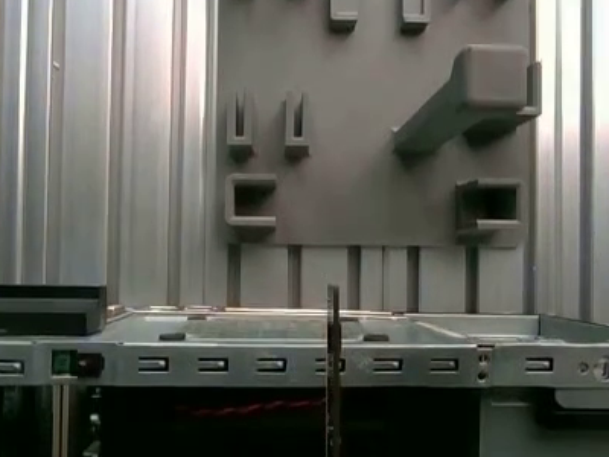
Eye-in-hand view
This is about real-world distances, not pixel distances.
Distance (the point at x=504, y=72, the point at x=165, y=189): 224 millimeters
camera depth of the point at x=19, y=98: 394 millimeters
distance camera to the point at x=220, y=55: 399 millimeters
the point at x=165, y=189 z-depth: 396 millimeters
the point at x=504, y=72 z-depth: 265 millimeters
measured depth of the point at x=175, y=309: 381 millimeters
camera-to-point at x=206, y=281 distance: 393 millimeters
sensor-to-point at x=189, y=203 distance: 396 millimeters
